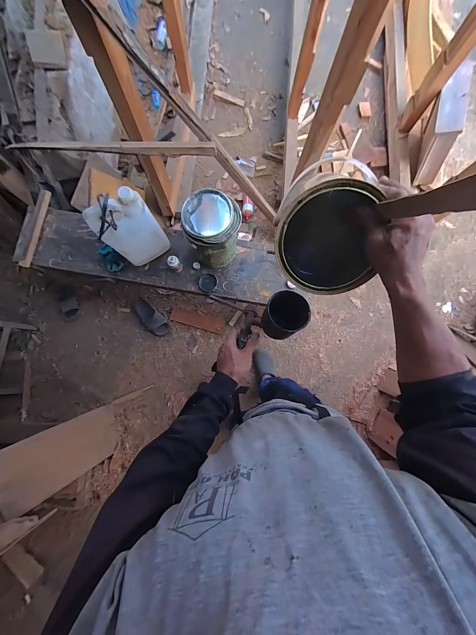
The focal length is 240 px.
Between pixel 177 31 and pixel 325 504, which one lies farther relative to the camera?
pixel 177 31

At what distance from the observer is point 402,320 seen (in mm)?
358

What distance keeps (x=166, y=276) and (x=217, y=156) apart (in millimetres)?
519

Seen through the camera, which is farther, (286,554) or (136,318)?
(136,318)

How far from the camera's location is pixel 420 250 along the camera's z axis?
32.3 centimetres

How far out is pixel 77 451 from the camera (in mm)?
1303

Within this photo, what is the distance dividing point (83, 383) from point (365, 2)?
1.925 meters

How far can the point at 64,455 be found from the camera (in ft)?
4.091

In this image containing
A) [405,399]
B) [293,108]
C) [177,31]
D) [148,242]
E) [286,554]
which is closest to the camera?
[286,554]

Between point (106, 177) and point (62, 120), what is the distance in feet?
0.921

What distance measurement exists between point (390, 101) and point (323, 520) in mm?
2530

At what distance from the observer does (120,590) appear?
19.0 centimetres

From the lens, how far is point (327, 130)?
0.821 meters

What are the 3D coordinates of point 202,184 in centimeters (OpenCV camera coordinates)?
(-24.2, -90.6, 164.8)

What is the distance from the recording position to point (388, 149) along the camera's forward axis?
170.3 centimetres

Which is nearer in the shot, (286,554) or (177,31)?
(286,554)

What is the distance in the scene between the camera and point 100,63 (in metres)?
0.708

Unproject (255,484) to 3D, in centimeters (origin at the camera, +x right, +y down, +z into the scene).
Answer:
(1.9, 17.9, 25.9)

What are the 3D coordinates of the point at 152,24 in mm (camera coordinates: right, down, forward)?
(-654, -2235, 1847)

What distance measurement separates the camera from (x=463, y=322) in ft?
4.846

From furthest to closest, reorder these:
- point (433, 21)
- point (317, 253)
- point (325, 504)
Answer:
1. point (433, 21)
2. point (317, 253)
3. point (325, 504)

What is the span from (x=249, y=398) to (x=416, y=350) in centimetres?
121.6

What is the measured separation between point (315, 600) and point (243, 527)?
0.071 meters
